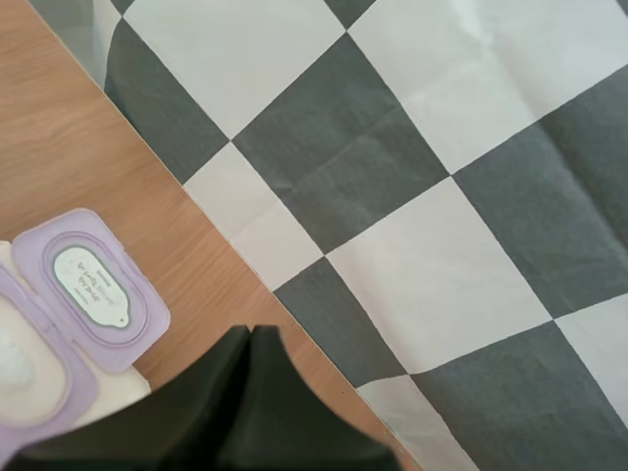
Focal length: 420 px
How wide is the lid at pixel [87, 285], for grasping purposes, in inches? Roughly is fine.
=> Roughly 3 inches.
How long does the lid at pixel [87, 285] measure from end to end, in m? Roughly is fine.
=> Roughly 0.11 meters.
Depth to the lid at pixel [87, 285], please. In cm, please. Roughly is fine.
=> Roughly 29 centimeters.
